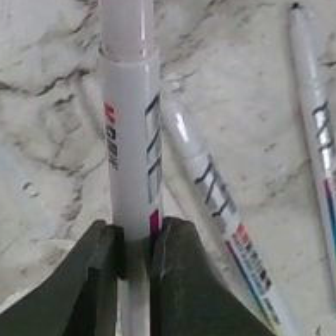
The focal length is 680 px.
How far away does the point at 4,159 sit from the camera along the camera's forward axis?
0.223m

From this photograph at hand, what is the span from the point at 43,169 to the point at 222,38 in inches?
3.04

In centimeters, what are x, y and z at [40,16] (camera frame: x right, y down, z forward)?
(-4.1, -4.9, 21.6)

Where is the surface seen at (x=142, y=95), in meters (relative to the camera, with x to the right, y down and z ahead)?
(-0.004, -0.013, 0.117)

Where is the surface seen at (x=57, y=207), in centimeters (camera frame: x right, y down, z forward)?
(-3.8, 1.3, 23.3)

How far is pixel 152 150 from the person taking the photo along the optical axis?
0.126m

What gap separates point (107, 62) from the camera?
11.4cm

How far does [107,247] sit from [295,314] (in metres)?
0.169

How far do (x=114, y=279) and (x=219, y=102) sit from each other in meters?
0.123

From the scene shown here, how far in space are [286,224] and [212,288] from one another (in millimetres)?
166

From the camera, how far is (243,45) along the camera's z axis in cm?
24.1

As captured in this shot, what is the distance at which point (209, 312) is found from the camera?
93 mm

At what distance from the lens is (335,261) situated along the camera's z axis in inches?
10.52

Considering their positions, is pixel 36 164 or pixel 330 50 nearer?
pixel 36 164

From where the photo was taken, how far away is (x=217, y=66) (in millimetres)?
240

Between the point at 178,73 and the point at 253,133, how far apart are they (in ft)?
0.124

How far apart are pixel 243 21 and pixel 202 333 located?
6.75 inches

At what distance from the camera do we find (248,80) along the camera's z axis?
0.804 ft

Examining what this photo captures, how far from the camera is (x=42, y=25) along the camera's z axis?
21.7cm
